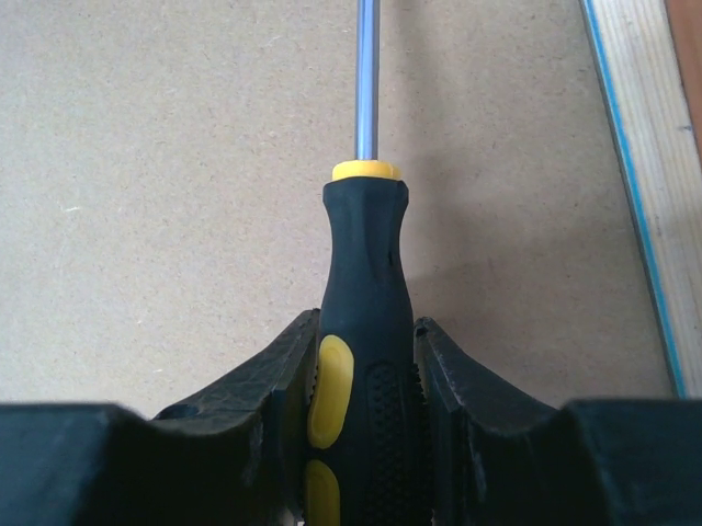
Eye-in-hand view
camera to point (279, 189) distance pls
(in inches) Somewhere near 6.3 inches.
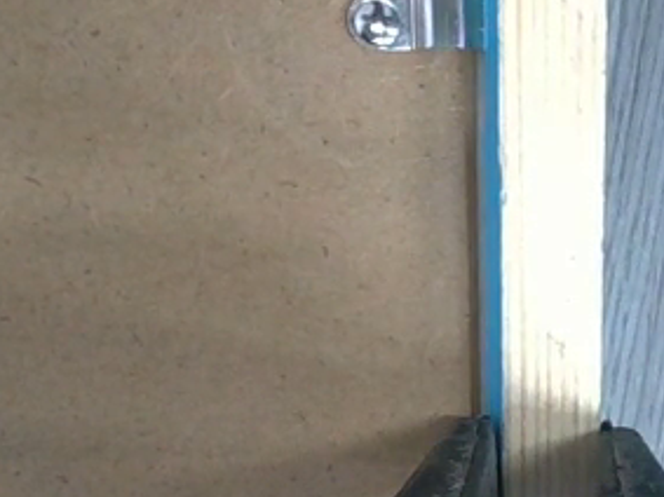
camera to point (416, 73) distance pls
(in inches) Somewhere near 5.5 inches.
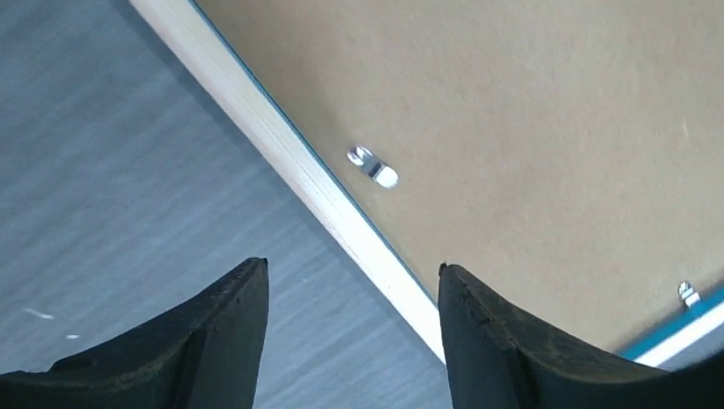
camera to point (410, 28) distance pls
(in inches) Somewhere near 7.5 inches.
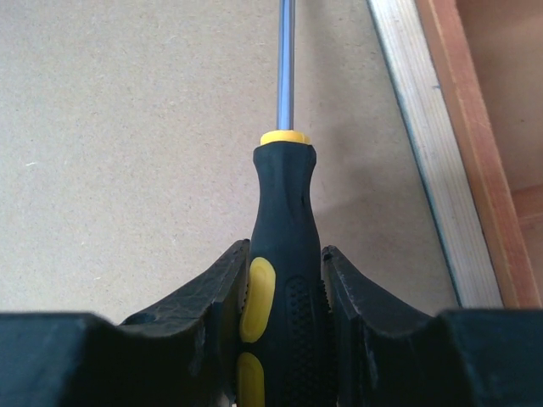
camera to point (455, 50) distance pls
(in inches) Somewhere near 4.0 inches.
